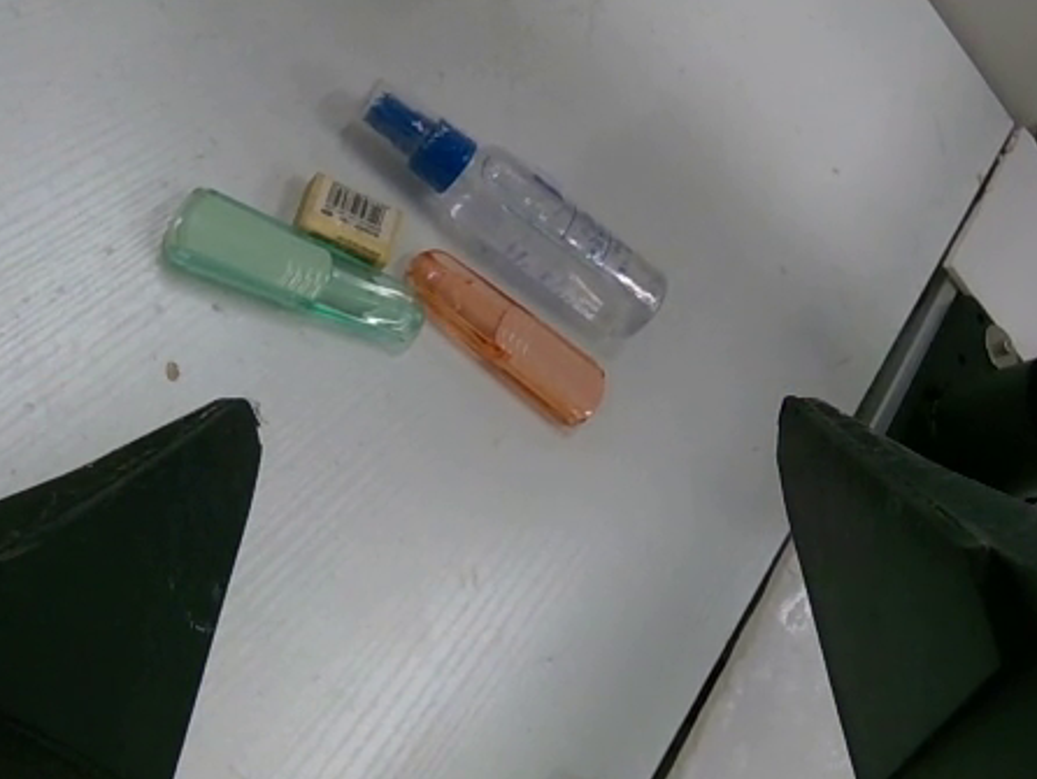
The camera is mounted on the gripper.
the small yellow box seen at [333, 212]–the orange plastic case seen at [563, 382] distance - 10 centimetres
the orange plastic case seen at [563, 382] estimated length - 9 centimetres
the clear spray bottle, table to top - 3 centimetres
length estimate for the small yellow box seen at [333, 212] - 3 centimetres
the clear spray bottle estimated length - 13 centimetres
